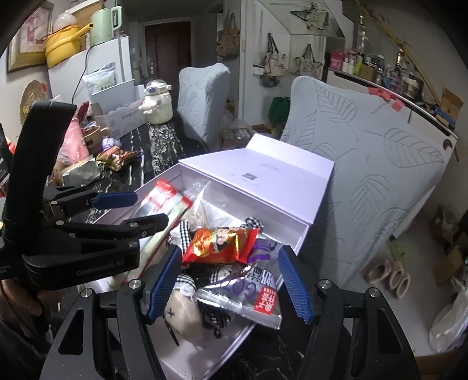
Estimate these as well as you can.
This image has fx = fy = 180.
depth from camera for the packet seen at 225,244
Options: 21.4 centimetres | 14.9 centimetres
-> 14.9 centimetres
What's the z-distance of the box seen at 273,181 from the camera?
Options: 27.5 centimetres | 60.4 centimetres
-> 27.5 centimetres
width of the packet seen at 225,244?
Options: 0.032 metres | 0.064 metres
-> 0.032 metres
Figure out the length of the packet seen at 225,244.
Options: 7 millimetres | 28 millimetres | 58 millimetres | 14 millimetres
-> 58 millimetres
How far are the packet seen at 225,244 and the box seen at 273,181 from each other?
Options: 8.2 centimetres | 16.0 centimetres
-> 16.0 centimetres
